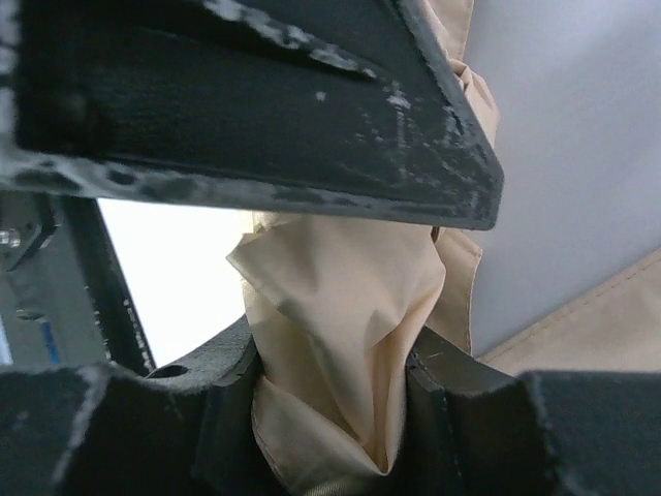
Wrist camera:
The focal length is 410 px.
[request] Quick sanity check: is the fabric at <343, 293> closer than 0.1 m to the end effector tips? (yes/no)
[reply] yes
